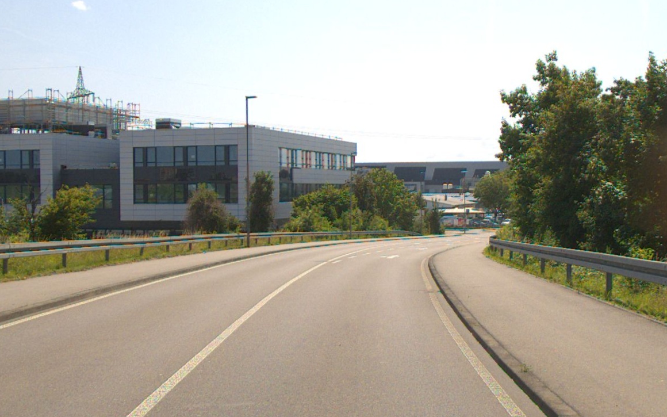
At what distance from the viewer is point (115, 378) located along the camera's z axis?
861cm

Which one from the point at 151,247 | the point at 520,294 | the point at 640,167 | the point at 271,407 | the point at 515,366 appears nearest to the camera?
the point at 271,407

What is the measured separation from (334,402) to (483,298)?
31.4 feet

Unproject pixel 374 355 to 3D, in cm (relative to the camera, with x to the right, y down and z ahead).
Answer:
(45, 156, 1028)

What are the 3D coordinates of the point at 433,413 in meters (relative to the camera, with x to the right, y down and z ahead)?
(0.78, 1.52, 7.22)

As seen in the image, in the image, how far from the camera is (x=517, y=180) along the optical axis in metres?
52.7

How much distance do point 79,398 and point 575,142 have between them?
30711 millimetres

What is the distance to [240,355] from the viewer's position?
1022cm

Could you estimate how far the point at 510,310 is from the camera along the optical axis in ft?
47.3

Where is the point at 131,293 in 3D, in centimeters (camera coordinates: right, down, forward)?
(-395, 159, 1826)

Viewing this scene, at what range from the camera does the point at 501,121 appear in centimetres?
5117

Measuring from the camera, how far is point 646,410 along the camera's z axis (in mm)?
6921

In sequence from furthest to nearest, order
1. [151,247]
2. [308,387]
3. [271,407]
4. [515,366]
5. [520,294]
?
[151,247] → [520,294] → [515,366] → [308,387] → [271,407]

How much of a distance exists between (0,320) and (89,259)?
14862 mm

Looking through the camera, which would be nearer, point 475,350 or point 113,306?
point 475,350

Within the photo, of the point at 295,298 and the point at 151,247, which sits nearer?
the point at 295,298

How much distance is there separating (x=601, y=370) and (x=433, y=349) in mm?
2549

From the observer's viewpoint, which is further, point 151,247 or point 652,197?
point 151,247

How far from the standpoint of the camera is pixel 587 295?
1634 cm

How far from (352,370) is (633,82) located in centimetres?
2374

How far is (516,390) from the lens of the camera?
8.23 meters

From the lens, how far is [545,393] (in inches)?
306

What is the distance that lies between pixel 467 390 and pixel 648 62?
19244mm
